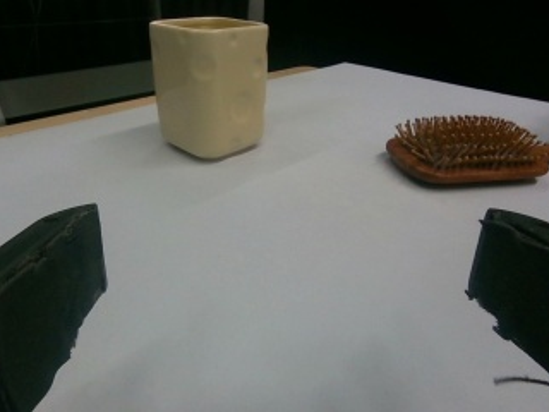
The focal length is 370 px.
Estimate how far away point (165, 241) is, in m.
0.238
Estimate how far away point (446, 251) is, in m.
0.236
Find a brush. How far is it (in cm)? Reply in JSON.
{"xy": [464, 150], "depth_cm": 30.7}
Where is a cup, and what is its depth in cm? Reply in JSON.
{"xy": [208, 84], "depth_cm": 29.7}
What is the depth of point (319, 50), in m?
1.423
